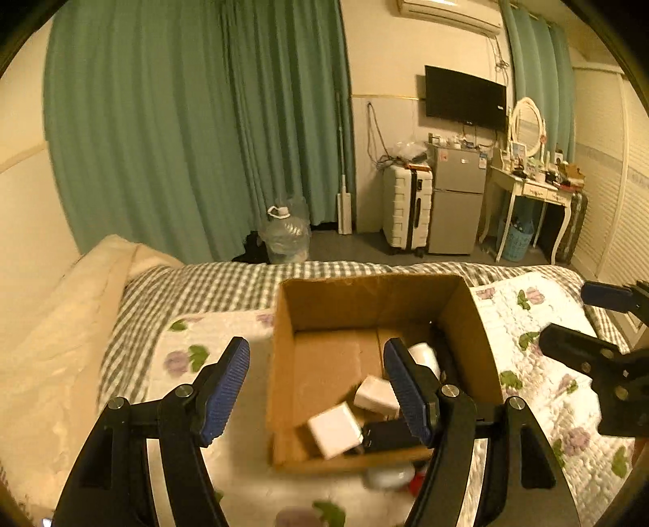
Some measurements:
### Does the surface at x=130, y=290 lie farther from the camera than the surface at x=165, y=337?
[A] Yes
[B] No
A

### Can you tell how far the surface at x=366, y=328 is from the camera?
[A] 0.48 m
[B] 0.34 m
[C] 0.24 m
B

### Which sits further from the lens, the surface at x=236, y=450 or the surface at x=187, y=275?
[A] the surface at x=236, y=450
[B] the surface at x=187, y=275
B

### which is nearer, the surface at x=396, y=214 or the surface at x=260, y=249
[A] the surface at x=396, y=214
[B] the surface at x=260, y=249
A

